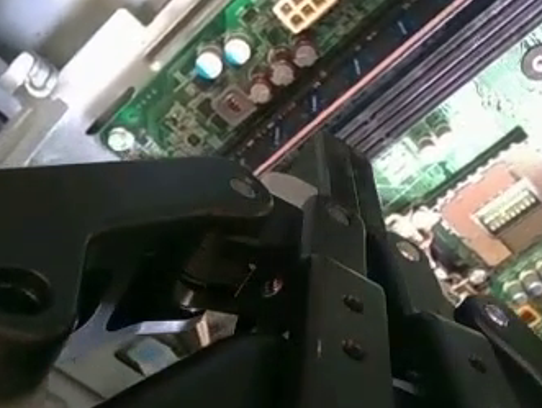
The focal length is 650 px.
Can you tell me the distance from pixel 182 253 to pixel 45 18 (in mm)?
141

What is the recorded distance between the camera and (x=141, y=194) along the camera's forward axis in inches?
3.85

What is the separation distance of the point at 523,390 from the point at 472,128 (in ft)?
0.419

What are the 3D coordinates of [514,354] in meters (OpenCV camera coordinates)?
(0.040, 0.025, 0.104)

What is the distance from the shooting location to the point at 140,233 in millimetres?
93

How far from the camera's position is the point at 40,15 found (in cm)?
21.3

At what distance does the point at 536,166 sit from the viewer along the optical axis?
0.714 feet

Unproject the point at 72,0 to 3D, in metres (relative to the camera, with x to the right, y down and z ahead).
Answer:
(-0.063, -0.065, 0.210)

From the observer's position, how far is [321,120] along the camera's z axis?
17.6cm

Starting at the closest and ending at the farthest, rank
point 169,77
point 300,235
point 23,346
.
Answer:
point 23,346 < point 300,235 < point 169,77

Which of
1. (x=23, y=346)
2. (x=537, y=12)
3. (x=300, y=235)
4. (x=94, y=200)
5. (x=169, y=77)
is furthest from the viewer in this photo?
(x=169, y=77)

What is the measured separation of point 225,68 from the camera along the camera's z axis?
0.203 m

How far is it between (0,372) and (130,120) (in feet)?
0.511

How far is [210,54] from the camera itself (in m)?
0.194

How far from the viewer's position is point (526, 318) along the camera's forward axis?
0.248 metres

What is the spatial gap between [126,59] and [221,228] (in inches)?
4.90

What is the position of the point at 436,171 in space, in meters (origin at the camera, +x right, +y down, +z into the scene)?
(0.057, -0.011, 0.222)

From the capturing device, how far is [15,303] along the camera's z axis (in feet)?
0.235

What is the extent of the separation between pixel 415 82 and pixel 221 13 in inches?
2.48

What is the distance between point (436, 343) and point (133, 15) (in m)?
0.151

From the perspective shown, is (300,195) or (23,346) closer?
(23,346)

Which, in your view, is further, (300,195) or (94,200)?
(300,195)

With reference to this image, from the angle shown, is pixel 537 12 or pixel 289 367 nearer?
pixel 289 367
